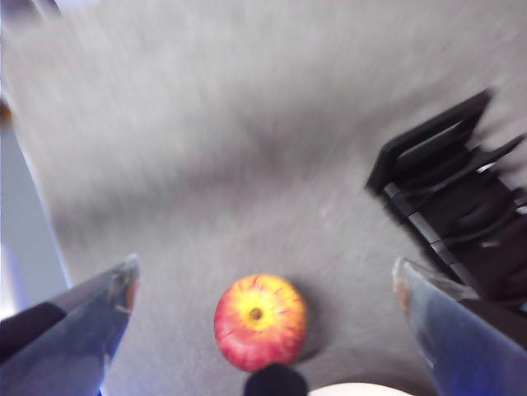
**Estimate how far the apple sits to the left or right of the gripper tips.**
Close to 6 millimetres left.

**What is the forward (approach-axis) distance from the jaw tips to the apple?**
100 millimetres.

